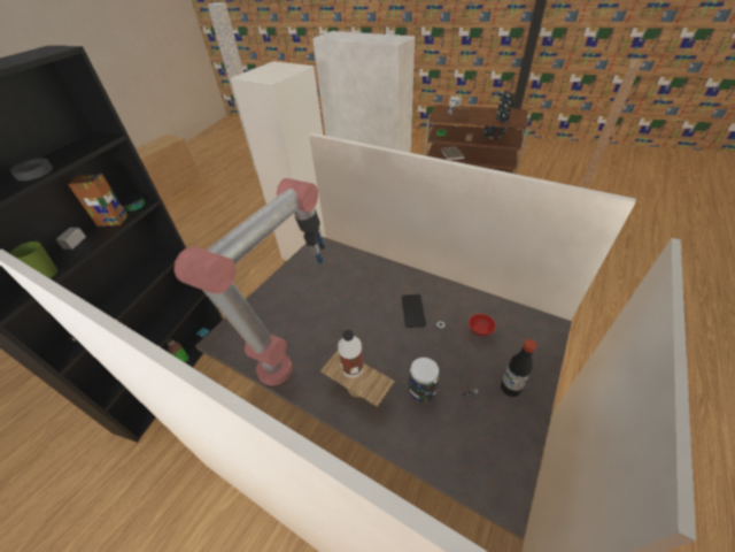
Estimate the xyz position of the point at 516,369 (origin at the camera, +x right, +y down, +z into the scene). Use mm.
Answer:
(414, 260, 996)

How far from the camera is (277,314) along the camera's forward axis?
136.6 cm

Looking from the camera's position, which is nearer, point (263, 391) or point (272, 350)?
point (272, 350)

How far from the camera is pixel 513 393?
1071 mm

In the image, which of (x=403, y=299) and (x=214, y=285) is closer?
(x=214, y=285)

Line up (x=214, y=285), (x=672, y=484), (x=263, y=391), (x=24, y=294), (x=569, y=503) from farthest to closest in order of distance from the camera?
1. (x=263, y=391)
2. (x=24, y=294)
3. (x=569, y=503)
4. (x=214, y=285)
5. (x=672, y=484)

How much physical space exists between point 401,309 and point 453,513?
2.713 ft

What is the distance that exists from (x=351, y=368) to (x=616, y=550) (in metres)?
0.671

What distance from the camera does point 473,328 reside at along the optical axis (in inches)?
49.99

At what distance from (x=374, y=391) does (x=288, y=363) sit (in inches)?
12.19

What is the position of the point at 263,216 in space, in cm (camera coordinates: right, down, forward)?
(-26.6, -15.1, 91.4)

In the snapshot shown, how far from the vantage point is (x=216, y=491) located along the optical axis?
1495mm

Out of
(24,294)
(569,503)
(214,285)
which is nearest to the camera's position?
(214,285)

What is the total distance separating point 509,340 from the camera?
1229 millimetres

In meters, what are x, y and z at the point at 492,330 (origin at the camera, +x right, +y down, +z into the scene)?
(0.432, 0.189, 1.240)

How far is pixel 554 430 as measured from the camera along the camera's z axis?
1.501 metres

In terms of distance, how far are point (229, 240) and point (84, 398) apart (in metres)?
1.088

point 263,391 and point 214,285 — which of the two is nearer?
point 214,285

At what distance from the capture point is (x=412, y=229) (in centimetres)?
149.9

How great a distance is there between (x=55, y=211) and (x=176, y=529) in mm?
1292

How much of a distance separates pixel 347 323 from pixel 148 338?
3.478 ft

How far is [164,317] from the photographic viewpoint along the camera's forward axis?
180.5 cm

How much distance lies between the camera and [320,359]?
121.3 centimetres
